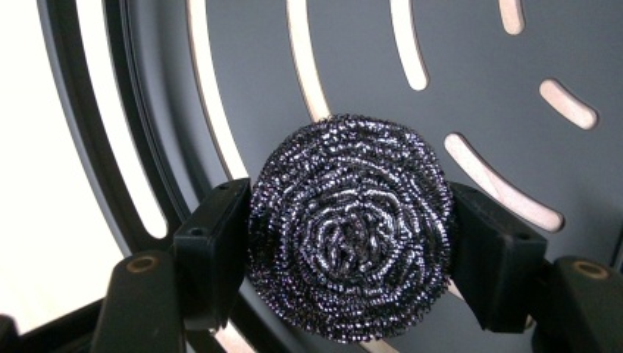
- Please report the distance between the lens and the scourer near (351, 227). Reply in plain English.
- The camera is separated from the scourer near (351, 227) by 64 millimetres.
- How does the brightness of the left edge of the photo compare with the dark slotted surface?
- The left edge is very bright and looks washed out, while the slotted surface is much darker.
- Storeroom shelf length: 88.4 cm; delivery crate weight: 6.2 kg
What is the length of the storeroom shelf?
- The storeroom shelf is 88.4 cm long.
- Compare pixel (319, 269) with the spot near (513, 88): which one is closer to the camera? Reply in plain English.
- Of pixel (319, 269) and the spot near (513, 88), nearest the camera position is pixel (319, 269).
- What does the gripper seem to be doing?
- It seems to be picking up or placing a coiled metallic scourer over a dark slotted surface.
- Tell me the distance from the camera to pixel (84, 209). Reply in plain English.
- The depth of pixel (84, 209) is 139 millimetres.
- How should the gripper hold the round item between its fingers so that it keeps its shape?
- It should hold it with a gentle, even squeeze so the coiled strands aren't crushed.
